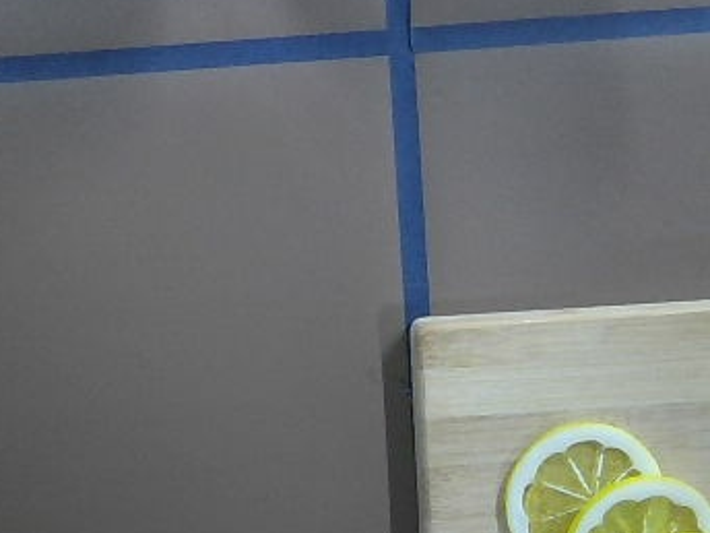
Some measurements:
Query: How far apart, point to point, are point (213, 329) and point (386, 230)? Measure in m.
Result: I'd say 0.077 m.
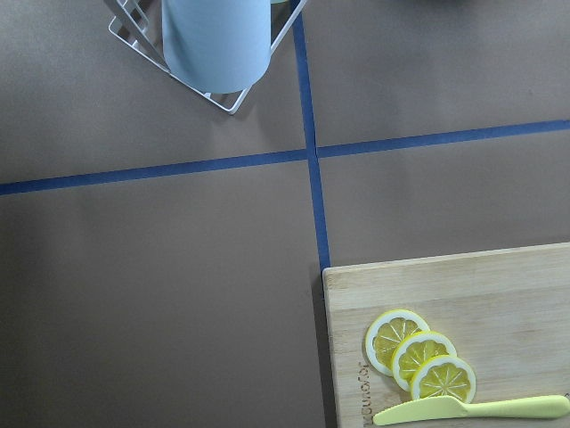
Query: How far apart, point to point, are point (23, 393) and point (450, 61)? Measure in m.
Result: I'd say 0.497 m.
